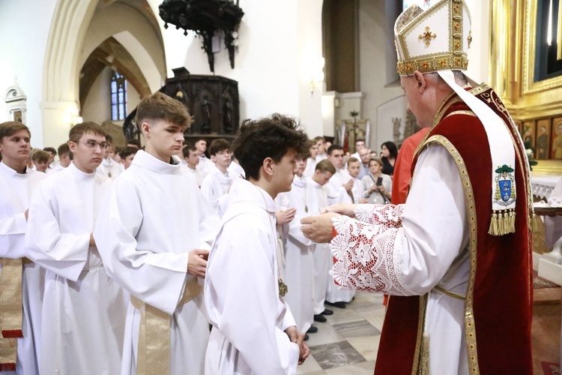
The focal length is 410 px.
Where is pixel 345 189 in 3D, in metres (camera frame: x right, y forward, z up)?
(0.85, 5.39, -0.02)

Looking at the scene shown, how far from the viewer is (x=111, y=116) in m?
25.2

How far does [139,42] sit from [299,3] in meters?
11.6

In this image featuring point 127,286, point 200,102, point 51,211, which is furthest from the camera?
point 200,102

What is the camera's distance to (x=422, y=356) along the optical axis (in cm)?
152

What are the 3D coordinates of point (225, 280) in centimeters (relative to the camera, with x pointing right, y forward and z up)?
(-20, 147, -33)

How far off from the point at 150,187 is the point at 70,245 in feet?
2.64

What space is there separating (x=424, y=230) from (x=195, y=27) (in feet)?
28.9

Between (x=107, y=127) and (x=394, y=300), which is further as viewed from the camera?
(x=107, y=127)

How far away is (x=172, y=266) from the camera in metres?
2.12

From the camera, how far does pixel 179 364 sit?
7.27 feet

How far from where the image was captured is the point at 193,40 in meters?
9.99

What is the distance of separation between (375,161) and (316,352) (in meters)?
3.04

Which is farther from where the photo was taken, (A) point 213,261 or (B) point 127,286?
(B) point 127,286

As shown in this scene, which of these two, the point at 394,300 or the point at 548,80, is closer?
the point at 394,300

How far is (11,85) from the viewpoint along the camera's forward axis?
15.9 m

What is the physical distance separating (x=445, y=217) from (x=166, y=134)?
1.57 m

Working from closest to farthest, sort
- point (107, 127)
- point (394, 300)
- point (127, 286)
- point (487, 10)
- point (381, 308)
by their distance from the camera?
point (394, 300)
point (127, 286)
point (381, 308)
point (487, 10)
point (107, 127)

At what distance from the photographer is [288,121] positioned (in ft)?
5.76

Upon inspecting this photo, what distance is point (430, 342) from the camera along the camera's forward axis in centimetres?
152

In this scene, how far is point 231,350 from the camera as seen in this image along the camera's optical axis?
1.53m

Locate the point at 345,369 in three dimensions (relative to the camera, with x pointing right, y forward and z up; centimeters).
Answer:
(56, 356, -157)

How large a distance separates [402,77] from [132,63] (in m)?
21.9
